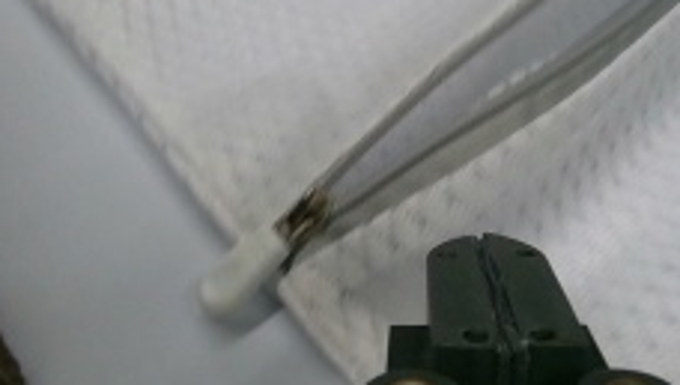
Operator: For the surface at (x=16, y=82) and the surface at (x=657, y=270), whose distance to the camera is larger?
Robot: Looks like the surface at (x=16, y=82).
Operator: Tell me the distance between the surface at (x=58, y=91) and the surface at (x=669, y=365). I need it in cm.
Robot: It comes to 14.7 cm.
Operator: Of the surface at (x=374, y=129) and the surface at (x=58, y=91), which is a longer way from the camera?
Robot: The surface at (x=58, y=91) is farther.
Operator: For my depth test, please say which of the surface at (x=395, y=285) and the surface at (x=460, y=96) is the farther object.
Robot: The surface at (x=460, y=96) is deeper.
